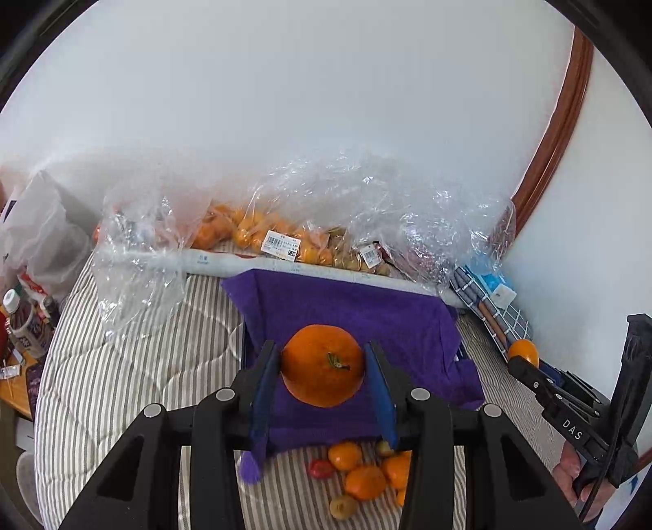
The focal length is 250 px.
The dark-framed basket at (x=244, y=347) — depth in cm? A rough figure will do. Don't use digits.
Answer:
Twenty-four centimetres
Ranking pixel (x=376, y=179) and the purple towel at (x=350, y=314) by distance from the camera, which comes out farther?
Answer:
Pixel (x=376, y=179)
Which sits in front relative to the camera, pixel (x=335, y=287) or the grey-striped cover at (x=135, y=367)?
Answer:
The grey-striped cover at (x=135, y=367)
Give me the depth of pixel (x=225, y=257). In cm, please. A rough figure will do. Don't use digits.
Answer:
Thirty-two centimetres
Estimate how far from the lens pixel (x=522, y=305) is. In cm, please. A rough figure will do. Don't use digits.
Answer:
Fifty-six centimetres
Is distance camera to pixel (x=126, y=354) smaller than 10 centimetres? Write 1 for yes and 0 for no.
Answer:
0
